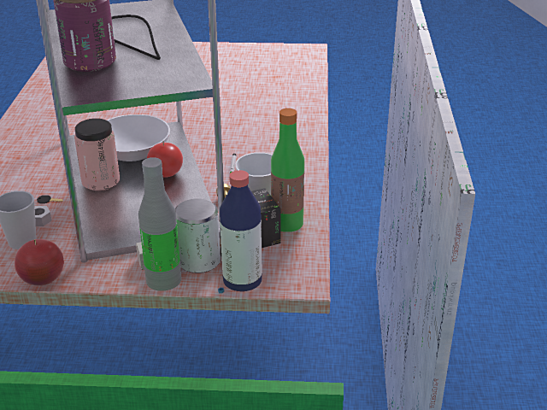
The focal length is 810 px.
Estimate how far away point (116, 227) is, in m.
1.473
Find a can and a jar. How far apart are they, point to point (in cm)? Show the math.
Can: pixel (198, 235), depth: about 133.6 cm
Jar: pixel (97, 154), depth: about 152.6 cm
Offset across the image: about 25.5 cm
Depth offset = 152.6 - 133.6 = 19.0 cm
Total distance = sqrt(offset across the image^2 + depth offset^2) = sqrt(25.5^2 + 19.0^2) = 31.8 cm
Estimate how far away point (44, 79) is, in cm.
203.9
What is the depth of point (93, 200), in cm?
154.9
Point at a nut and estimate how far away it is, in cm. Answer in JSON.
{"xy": [42, 215], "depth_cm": 149.7}
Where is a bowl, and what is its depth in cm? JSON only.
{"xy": [138, 135], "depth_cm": 174.0}
